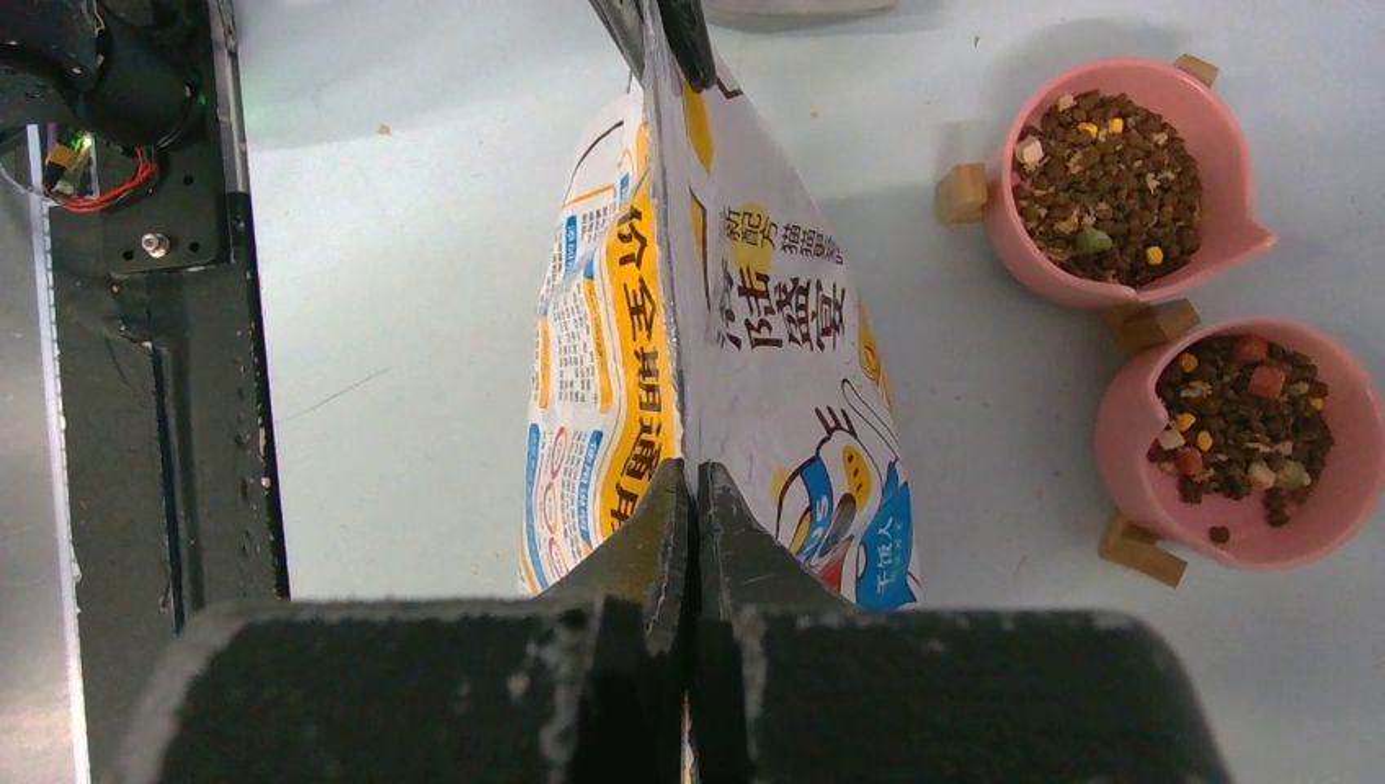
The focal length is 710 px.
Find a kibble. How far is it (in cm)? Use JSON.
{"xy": [1248, 392], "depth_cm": 36.4}
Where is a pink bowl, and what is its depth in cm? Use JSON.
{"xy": [1162, 89], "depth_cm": 36.6}
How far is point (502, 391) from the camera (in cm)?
41.4
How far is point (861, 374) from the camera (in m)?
0.24
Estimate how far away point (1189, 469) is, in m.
0.37
